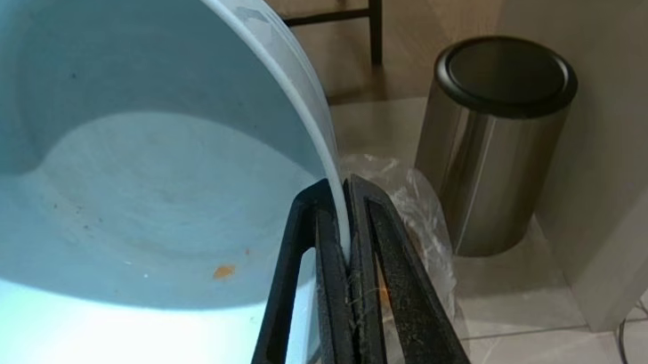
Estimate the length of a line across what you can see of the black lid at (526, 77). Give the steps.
True size ≈ 19.8 cm
Edge pixels: (436, 77), (576, 77)
Apparent size = 576 - 436 = 140 px
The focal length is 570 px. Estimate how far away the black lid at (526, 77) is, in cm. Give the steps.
Depth = focal length * true size / apparent size = 570 * 19.8 / 140 = 80.6 cm
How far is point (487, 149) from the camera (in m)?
0.826
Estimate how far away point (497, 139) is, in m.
0.807
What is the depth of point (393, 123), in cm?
127.4
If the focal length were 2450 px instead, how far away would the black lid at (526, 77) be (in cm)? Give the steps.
Depth = focal length * true size / apparent size = 2450 * 19.8 / 140 = 346.5 cm
